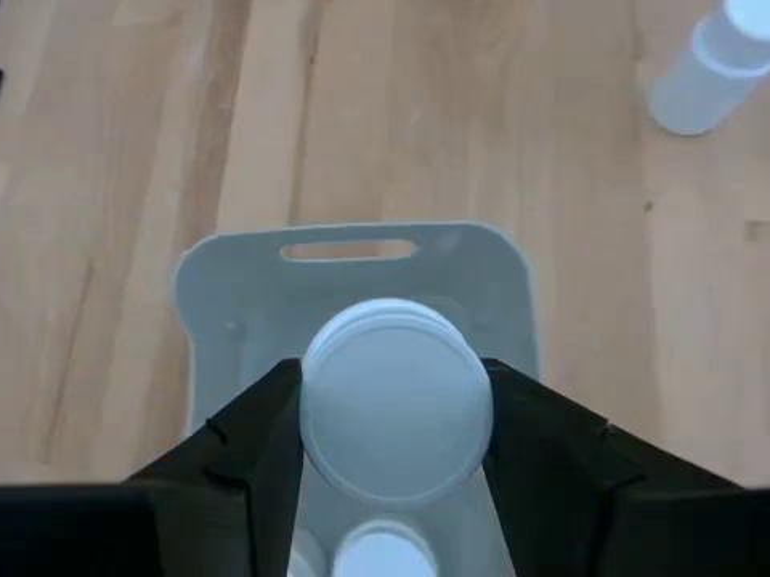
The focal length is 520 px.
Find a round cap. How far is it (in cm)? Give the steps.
Pixel: (395, 385)
Edge pixels: (396, 300), (396, 508)
Size in the image = 508 - 300 = 208 px
True size ≈ 3.6 cm
Distance from the camera = focal length × true size / size in the image = 520 × 3.6 / 208 = 9.0 cm
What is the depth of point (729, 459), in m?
0.235
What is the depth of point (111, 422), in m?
0.270
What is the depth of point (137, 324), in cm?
28.4
